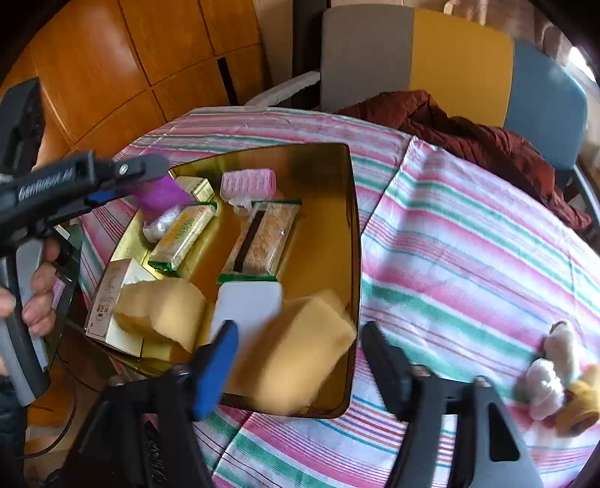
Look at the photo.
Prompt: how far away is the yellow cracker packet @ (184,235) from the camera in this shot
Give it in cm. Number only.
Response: 25.0

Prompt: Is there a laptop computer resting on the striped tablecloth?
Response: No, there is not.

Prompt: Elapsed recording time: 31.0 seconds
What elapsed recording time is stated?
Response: The stated elapsed recording time is 31.0 seconds.

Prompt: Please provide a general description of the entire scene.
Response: A golden container holding assorted packets and blocks rests on a table covered with a striped cloth. Black gripper jaws appear at the lower edge of the view, and a hand is visible at the left beside a dark device. A chair with a multicoloured backrest stands behind the table, with a reddish-brown cloth or garment lying on it.

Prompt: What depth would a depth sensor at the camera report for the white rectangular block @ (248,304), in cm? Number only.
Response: 18.5

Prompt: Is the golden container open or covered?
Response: It is open.

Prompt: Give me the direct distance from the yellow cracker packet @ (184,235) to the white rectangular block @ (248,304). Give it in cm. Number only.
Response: 13.3

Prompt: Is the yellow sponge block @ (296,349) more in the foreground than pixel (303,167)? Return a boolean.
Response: true

